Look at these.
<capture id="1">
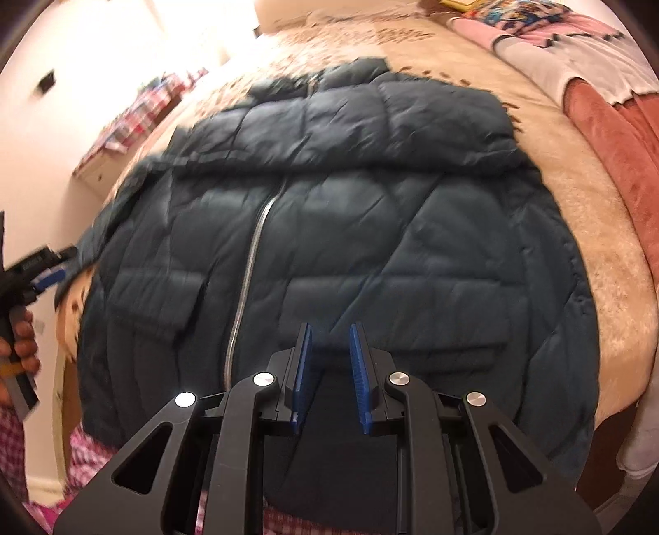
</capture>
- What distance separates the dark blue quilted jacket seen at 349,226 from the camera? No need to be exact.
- 18 cm
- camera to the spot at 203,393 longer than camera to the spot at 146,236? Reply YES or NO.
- NO
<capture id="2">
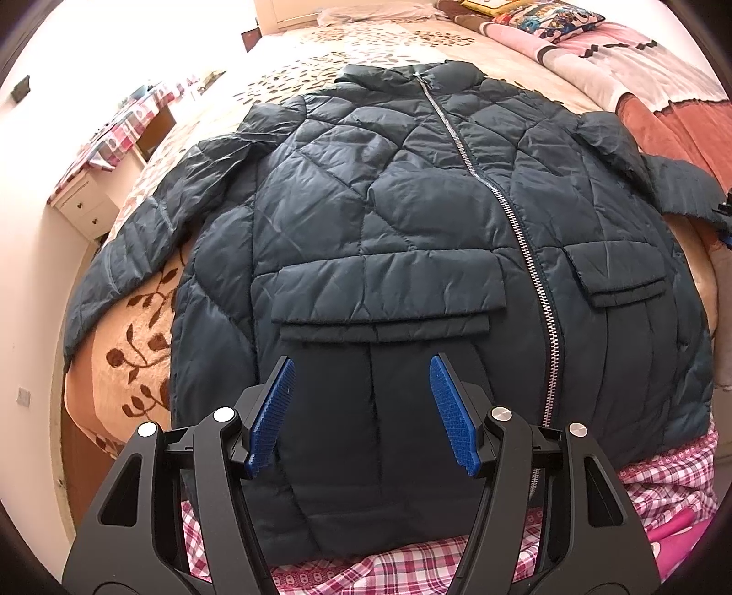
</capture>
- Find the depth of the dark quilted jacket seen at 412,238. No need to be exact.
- 18 cm
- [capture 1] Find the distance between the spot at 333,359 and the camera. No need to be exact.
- 14 cm
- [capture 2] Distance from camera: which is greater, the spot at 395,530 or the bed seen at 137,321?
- the bed seen at 137,321
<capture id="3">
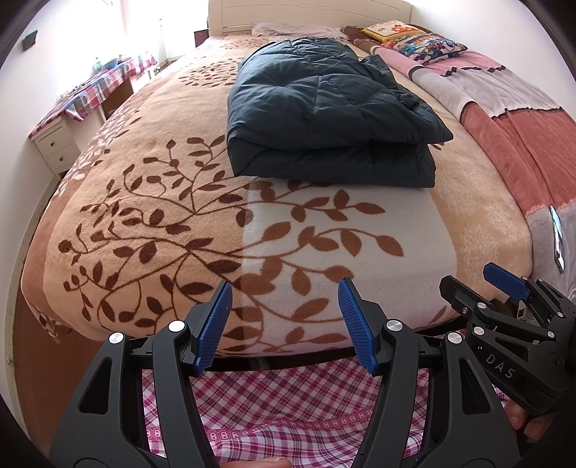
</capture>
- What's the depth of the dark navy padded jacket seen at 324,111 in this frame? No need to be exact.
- 19 cm
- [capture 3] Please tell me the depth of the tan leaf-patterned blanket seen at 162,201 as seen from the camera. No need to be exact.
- 24 cm
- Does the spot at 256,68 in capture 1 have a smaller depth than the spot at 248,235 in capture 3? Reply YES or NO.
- NO
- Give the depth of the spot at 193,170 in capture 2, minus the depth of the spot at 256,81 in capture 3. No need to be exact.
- 4 cm
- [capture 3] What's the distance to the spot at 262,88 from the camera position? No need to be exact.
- 21 cm
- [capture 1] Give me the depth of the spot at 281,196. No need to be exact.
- 23 cm
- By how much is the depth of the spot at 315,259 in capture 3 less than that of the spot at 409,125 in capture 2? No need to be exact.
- 7 cm
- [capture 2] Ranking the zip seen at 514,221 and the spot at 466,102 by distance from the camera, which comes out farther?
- the spot at 466,102
